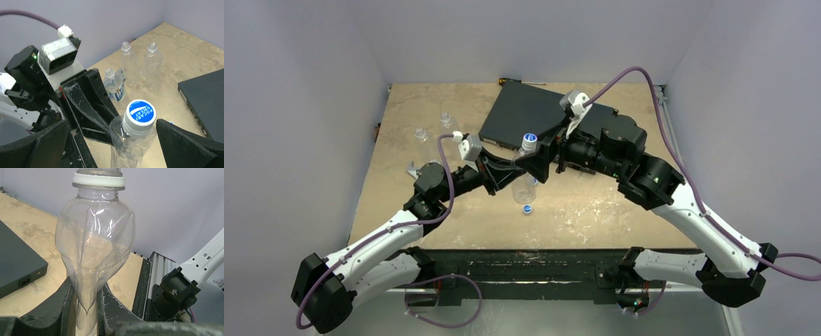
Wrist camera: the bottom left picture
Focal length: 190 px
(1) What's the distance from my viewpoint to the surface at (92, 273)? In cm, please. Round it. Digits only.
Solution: 11
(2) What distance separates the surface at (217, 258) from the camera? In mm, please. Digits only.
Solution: 446
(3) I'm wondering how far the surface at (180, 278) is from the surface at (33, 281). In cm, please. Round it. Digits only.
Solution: 37
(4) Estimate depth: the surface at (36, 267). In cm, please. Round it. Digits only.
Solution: 48
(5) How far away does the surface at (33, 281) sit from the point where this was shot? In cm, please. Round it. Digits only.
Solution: 49
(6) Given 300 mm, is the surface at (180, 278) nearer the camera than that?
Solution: no
